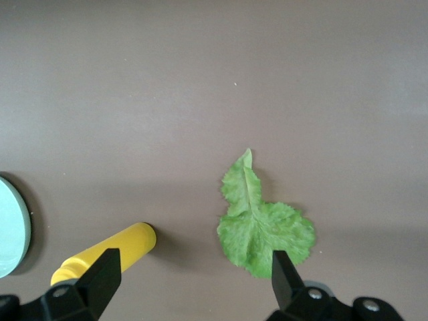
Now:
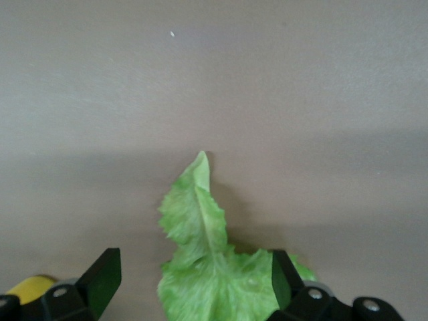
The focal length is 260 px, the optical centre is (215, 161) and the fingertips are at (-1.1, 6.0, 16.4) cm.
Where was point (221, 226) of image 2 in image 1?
[258, 189]
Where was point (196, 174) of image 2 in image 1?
[244, 160]
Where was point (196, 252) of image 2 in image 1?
[242, 208]
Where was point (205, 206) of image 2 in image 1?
[249, 178]
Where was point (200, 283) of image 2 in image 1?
[243, 226]
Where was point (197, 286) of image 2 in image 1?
[241, 228]
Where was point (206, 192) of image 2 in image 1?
[250, 169]
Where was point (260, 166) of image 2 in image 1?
[282, 158]
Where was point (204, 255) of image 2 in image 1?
[246, 209]
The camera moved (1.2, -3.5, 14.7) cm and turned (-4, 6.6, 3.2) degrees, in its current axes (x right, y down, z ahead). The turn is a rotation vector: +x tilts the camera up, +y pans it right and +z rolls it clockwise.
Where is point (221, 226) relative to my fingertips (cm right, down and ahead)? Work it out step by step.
In image 1: (258, 189)
Lens distortion: small
Corrected for the turn = (258, 189) rotated by (4, -6.6, -3.2) degrees = (229, 169)
Disparity in y = 169 - 226 = -57 px
Pixels from centre = 169 - 161 = 8 px
Depth = (focal length * move down - pixels from centre * move ahead) / disparity = (260 * (-3.5) - 8 * 14.7) / (-57) = (-910 - 117.6) / (-57) = -1027.6 / (-57) = 18.0 cm
Right of the camera = (x - centre x) * depth / focal length = (221 - 215) * 18.0 / 260 = 0.4 cm
Down from the camera = (y - centre y) * depth / focal length = (226 - 161) * 18.0 / 260 = 4.5 cm
From the fingertips = (right, down, depth) - fingertips = (0.4, 4.5, 18.0) - (-1.1, 6.0, 16.4) = (1.5, -1.5, 1.6) cm
Would the fingertips close on that exact spot? no
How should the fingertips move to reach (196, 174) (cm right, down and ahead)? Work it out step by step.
In image 1: (244, 160)
Lens distortion: small
Corrected for the turn = (244, 160) rotated by (4, -6.6, -3.2) degrees = (213, 141)
Disparity in y = 141 - 174 = -33 px
Pixels from centre = 141 - 161 = -20 px
Depth = (focal length * move down - pixels from centre * move ahead) / disparity = (260 * (-3.5) - (-20) * 14.7) / (-33) = (-910 - (-294)) / (-33) = -616 / (-33) = 18.7 cm
Right of the camera = (x - centre x) * depth / focal length = (196 - 215) * 18.7 / 260 = -1.4 cm
Down from the camera = (y - centre y) * depth / focal length = (174 - 161) * 18.7 / 260 = 0.9 cm
From the fingertips = (right, down, depth) - fingertips = (-1.4, 0.9, 18.7) - (-1.1, 6.0, 16.4) = (-0.3, -5.1, 2.3) cm
Would the fingertips close on that exact spot? no
